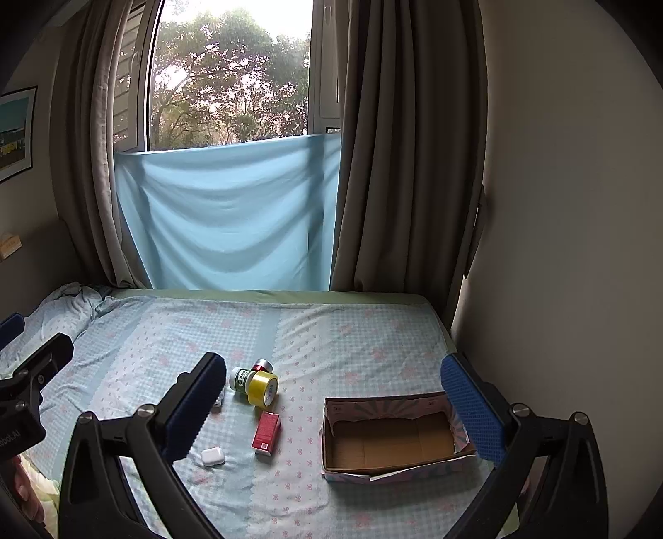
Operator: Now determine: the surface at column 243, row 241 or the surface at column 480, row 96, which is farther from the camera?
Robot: Out of the surface at column 243, row 241 and the surface at column 480, row 96, the one further from the camera is the surface at column 243, row 241.
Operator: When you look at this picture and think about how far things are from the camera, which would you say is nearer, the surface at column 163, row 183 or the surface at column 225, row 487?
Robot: Of the surface at column 163, row 183 and the surface at column 225, row 487, the lower depth value goes to the surface at column 225, row 487.
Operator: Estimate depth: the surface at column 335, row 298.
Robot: From the viewpoint of this photo, the surface at column 335, row 298 is 39.8in away.
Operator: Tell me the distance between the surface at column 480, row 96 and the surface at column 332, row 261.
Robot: The real-world distance between the surface at column 480, row 96 and the surface at column 332, row 261 is approximately 34.0in.
